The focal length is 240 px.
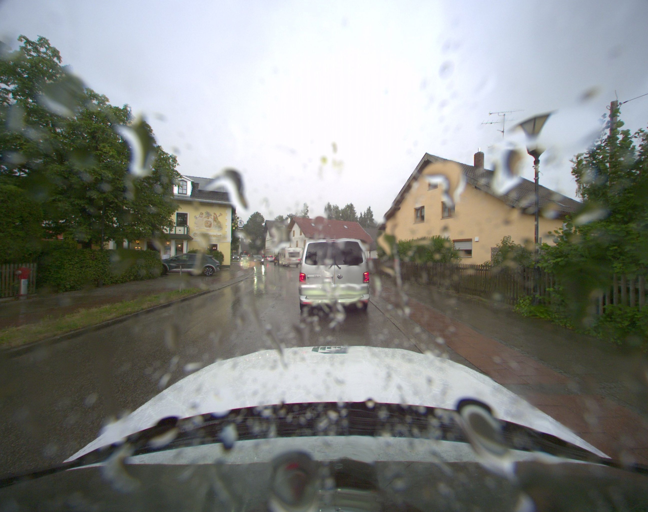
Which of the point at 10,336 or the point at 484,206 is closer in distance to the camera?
the point at 10,336

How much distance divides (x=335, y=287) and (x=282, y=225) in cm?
7143

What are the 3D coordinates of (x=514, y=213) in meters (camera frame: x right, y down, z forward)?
(9.59, -2.11, 12.53)

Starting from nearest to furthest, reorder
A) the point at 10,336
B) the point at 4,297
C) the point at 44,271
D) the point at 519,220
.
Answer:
the point at 10,336, the point at 4,297, the point at 44,271, the point at 519,220

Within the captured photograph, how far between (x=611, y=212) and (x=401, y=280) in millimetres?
9152

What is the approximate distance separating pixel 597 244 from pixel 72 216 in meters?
15.3

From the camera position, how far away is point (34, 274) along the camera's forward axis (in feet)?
26.4

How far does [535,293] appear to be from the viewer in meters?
5.35

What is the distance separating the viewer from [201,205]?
2458cm

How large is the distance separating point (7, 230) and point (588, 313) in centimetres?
1429

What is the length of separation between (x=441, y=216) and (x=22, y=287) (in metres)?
20.0

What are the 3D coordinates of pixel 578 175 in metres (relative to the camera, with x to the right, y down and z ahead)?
(4.73, -1.47, 4.59)

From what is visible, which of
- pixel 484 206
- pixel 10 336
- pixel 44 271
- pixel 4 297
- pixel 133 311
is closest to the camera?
pixel 10 336

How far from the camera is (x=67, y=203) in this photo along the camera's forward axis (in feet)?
28.6

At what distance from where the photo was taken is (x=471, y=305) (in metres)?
6.65

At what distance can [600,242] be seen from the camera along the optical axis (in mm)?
4438

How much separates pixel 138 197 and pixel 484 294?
14310 mm

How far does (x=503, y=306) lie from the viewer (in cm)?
619

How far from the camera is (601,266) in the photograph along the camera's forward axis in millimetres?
4428

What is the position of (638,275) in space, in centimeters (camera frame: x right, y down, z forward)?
(469, 32, 367)

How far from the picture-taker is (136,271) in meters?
12.6

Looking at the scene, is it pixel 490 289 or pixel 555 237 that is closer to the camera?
pixel 555 237

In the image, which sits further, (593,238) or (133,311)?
(133,311)
